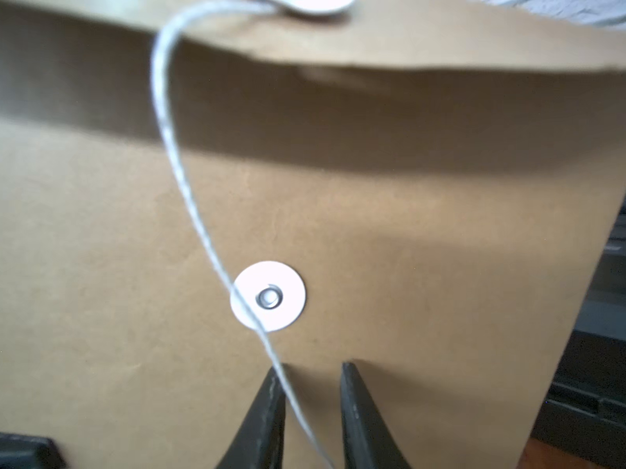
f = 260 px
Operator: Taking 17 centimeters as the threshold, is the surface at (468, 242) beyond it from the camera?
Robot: no
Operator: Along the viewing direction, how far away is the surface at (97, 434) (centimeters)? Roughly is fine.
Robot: 10 centimeters.
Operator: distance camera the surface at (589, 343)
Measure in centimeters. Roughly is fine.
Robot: That's 20 centimeters.
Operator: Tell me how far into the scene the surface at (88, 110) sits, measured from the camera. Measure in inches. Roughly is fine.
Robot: It's about 3 inches away.
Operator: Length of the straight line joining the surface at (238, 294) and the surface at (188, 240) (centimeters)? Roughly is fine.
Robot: Roughly 2 centimeters.
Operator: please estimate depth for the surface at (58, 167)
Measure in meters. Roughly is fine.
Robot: 0.08 meters from the camera.
